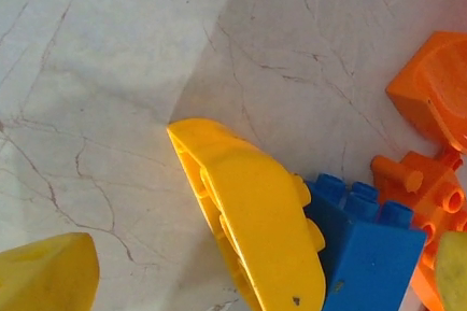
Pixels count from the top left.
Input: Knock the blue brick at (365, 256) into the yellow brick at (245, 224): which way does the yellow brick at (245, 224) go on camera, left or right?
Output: left
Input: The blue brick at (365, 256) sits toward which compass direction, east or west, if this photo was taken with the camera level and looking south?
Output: west
